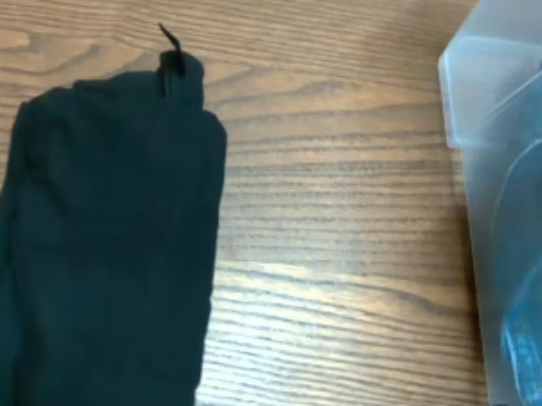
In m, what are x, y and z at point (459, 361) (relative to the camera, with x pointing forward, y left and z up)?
(0.320, -0.097, -0.083)

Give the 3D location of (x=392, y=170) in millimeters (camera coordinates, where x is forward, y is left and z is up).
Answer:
(350, -69, 18)

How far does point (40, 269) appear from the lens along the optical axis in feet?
0.797

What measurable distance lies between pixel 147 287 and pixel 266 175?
0.345ft

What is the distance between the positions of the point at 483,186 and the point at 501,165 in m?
0.023

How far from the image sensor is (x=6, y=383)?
0.795ft

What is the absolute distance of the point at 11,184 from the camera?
11.12 inches

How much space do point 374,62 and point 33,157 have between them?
21.5 cm

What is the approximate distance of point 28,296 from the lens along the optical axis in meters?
0.239

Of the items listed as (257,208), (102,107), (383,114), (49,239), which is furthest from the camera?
(383,114)

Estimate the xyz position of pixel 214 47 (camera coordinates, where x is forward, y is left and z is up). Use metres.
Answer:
(0.351, 0.035, 0.093)

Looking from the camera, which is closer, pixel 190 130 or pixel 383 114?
pixel 190 130

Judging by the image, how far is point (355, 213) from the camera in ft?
1.099

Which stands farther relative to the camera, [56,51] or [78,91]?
[56,51]

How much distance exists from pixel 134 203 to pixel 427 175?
17.7 cm

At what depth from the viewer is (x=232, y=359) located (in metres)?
0.290

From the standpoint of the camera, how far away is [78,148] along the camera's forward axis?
0.879 ft

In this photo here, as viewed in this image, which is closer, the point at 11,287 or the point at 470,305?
the point at 11,287

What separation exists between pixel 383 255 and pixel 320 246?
0.117 feet

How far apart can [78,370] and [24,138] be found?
0.400 feet

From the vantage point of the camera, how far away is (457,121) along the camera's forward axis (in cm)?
36.0

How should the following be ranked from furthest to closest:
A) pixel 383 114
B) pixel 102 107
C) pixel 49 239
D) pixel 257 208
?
pixel 383 114 > pixel 257 208 > pixel 102 107 > pixel 49 239

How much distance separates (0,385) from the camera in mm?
242
